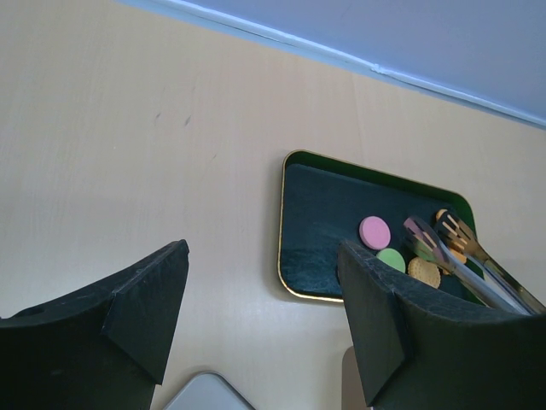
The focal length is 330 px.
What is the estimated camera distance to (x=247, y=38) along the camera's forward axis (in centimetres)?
49.0

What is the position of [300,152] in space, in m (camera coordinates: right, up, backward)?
(0.032, 0.072, -0.420)

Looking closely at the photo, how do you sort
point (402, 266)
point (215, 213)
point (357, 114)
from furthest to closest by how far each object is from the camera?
point (357, 114) > point (402, 266) > point (215, 213)

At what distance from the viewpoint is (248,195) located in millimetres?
391

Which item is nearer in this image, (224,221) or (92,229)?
(92,229)

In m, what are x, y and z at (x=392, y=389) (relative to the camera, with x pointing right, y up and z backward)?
(0.030, -0.046, -0.084)

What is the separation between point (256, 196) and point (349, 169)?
139 mm

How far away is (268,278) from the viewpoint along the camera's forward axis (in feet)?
1.199

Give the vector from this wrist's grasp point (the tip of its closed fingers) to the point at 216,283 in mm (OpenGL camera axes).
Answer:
(-55, -59, -194)

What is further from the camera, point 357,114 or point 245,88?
point 357,114

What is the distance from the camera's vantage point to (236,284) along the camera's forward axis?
1.151ft

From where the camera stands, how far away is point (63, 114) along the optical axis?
34.4cm

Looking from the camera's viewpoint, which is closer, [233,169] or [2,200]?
[2,200]

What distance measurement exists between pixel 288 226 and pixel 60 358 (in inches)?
13.29

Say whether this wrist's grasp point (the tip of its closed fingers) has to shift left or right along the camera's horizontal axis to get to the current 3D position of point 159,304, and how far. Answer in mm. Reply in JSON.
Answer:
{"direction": "left", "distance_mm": 34}

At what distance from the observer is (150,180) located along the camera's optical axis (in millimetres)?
355

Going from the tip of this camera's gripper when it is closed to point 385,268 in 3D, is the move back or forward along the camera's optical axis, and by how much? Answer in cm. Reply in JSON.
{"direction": "back", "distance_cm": 4.5}

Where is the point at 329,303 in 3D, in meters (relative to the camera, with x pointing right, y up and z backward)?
(0.062, -0.108, -0.383)

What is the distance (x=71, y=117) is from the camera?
13.62 inches

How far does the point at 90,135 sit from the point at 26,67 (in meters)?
0.098

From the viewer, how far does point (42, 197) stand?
0.311 m

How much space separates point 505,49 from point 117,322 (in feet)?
2.282

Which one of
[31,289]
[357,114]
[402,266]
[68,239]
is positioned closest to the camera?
[31,289]

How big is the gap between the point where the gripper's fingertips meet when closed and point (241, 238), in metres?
0.223

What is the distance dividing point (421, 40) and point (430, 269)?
0.364 meters

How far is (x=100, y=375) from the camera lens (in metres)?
0.076

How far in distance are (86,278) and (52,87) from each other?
0.681ft
